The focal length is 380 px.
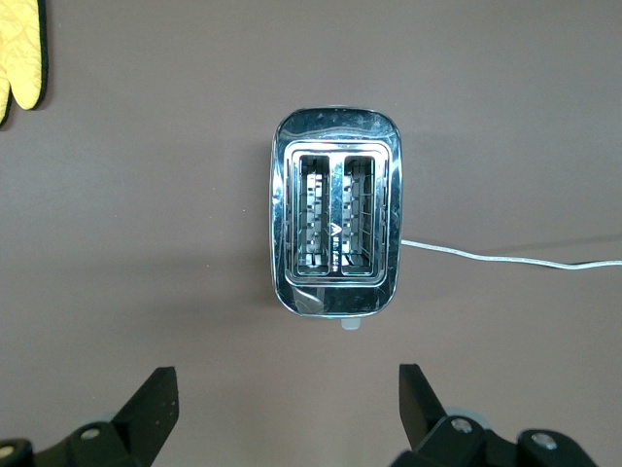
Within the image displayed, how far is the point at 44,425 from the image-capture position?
2.118ft

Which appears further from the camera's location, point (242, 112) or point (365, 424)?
point (365, 424)

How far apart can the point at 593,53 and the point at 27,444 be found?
0.797m

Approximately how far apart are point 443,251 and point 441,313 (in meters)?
0.106

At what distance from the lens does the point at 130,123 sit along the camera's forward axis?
1.958 feet

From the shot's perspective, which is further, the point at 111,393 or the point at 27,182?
the point at 111,393

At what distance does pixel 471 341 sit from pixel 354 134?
427 millimetres

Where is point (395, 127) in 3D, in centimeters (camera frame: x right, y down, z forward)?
(9.4, -12.4, 43.4)

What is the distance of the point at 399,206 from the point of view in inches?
17.53

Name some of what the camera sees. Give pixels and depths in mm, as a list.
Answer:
- toaster (335, 233): 445 mm

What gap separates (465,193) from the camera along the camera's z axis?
2.013 ft

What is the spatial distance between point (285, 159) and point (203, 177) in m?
0.227

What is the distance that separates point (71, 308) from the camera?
0.626 m

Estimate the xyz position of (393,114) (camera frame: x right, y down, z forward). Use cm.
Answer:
(12.7, -19.3, 60.0)

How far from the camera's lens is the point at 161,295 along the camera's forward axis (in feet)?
2.055

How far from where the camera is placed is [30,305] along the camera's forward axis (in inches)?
24.52

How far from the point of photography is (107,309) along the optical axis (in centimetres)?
62.7
